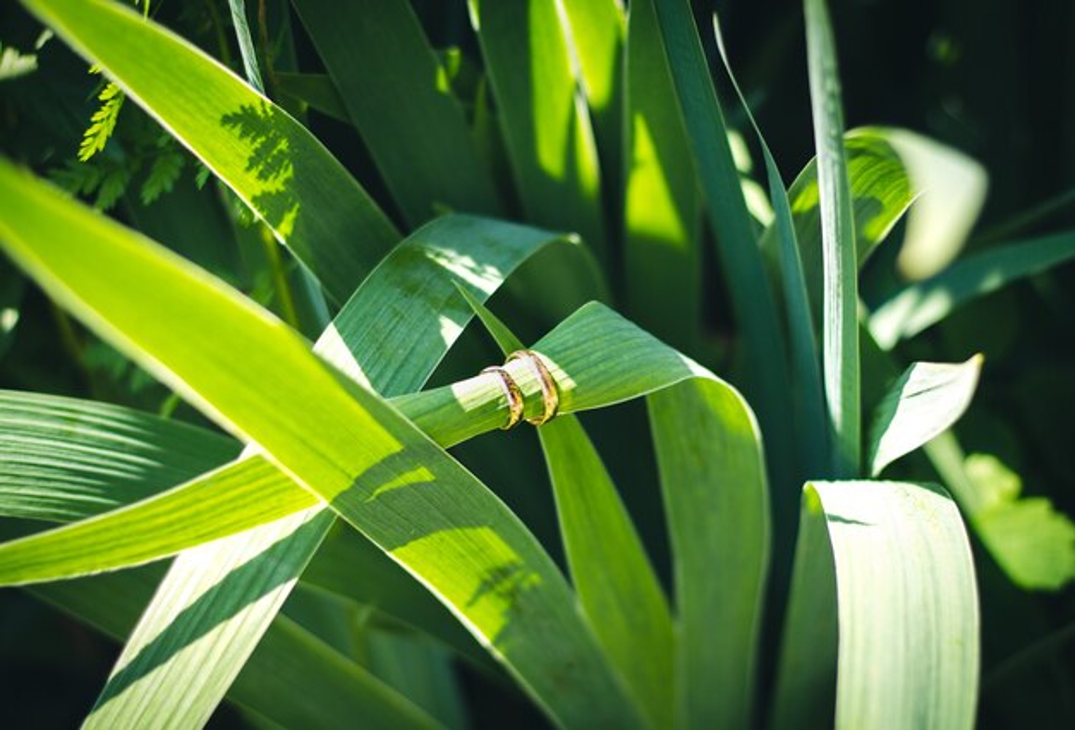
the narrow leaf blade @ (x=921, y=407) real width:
21 millimeters
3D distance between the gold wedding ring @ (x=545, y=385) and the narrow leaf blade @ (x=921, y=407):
116 millimeters
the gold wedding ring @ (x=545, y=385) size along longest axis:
21 millimeters
